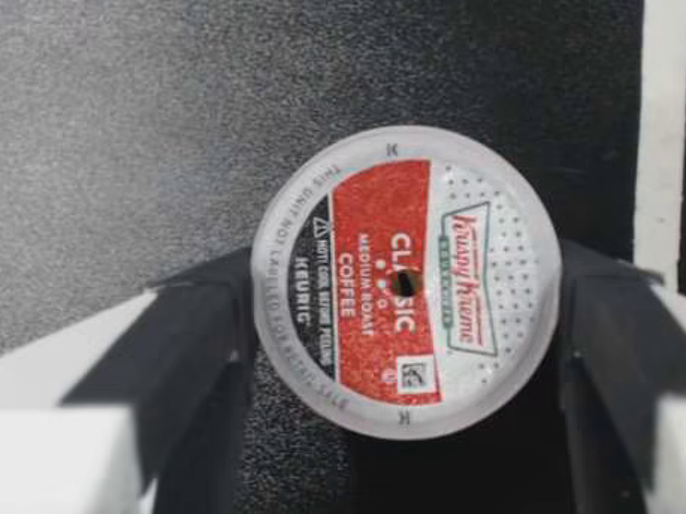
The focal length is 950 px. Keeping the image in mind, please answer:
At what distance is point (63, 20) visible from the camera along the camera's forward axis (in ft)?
0.66

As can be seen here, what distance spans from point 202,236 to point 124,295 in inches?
0.77

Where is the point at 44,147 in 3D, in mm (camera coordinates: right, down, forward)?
(-61, -23, 199)

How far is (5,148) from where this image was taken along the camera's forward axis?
0.657 ft

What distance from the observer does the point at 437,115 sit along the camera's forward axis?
190 mm

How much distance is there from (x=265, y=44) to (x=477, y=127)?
47 mm

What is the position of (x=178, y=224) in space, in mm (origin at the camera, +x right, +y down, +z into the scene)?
(-33, -6, 195)

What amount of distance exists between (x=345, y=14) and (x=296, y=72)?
0.051 ft

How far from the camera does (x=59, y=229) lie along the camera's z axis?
0.20m

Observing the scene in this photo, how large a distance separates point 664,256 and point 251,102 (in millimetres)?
88

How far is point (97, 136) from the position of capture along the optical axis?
198 millimetres

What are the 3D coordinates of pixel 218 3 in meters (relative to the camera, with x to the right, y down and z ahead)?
(-0.025, -0.052, 0.198)

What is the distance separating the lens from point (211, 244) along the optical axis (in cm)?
19.4

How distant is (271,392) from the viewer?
0.19 m

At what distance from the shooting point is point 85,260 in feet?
0.64

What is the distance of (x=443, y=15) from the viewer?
19.2cm

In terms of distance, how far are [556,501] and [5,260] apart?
12.0cm
